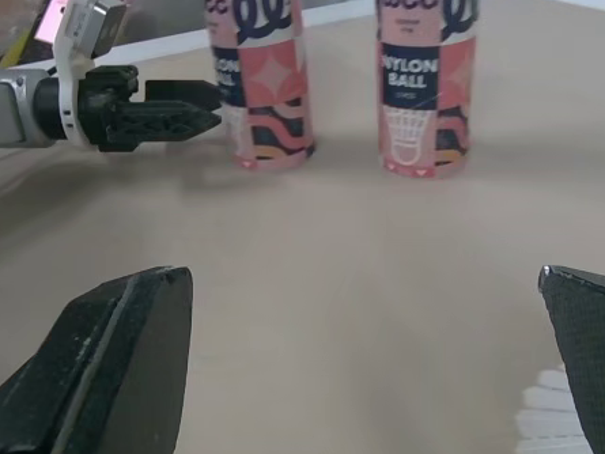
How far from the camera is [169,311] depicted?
0.082 meters

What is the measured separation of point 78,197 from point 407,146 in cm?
23.7

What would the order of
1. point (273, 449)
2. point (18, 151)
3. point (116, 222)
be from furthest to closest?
point (18, 151) > point (116, 222) > point (273, 449)

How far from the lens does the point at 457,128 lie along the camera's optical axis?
1.171 feet

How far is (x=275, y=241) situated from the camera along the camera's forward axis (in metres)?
0.318

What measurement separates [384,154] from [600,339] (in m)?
0.309

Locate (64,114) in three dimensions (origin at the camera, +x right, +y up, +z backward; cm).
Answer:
(-17.2, 8.1, -38.7)

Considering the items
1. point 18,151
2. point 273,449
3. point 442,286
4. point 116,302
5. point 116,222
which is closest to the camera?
point 116,302

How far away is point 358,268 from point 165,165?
0.658 feet

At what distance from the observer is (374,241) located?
1.016 ft

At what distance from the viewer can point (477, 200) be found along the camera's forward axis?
33.8 centimetres

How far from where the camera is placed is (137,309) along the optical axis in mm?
72

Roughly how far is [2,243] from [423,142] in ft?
0.932

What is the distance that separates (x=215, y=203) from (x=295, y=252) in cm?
8.2

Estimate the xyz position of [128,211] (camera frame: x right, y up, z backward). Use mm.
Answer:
(-118, 10, -364)

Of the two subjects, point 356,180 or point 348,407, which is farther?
point 356,180

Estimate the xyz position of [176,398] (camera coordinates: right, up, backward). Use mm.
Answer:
(-20, -27, -83)

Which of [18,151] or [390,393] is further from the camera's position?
[18,151]

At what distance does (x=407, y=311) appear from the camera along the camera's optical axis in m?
0.258

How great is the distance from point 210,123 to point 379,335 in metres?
0.221

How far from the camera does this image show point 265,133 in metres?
0.381

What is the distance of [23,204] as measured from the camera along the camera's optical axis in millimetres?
386
